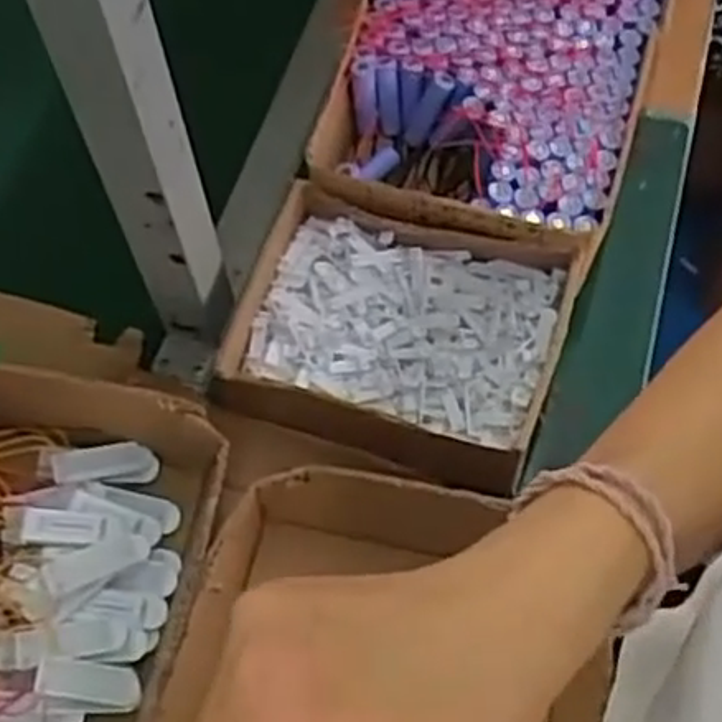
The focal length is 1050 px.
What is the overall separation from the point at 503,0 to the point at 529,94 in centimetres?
9.9

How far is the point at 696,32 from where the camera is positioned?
1015 mm

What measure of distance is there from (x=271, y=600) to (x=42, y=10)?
0.34m

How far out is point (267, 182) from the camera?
862 millimetres

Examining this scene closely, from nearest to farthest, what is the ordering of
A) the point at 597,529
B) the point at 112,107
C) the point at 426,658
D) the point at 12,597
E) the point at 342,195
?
the point at 426,658 < the point at 597,529 < the point at 112,107 < the point at 12,597 < the point at 342,195

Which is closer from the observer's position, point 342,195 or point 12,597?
point 12,597

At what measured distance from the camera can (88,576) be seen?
0.61 m

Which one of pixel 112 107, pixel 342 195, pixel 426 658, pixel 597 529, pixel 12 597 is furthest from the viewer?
pixel 342 195

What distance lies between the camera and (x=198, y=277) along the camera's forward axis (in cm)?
68.1

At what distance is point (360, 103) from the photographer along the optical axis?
2.636 ft

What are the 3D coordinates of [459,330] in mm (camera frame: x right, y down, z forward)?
(70, -22, 742)

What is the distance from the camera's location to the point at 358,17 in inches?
31.94

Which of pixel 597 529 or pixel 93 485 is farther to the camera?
pixel 93 485

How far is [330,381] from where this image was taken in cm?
72.0

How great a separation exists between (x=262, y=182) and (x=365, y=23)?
0.15 metres

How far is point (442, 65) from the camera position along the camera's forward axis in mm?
792

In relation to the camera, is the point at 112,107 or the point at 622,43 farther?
the point at 622,43

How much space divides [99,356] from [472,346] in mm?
268

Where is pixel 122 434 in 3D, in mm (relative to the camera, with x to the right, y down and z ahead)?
(-148, 45, 662)

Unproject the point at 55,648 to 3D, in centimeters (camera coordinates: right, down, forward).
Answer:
(-16.7, 15.7, 58.7)

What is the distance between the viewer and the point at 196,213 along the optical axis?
0.64 meters

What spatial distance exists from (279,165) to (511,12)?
8.83 inches
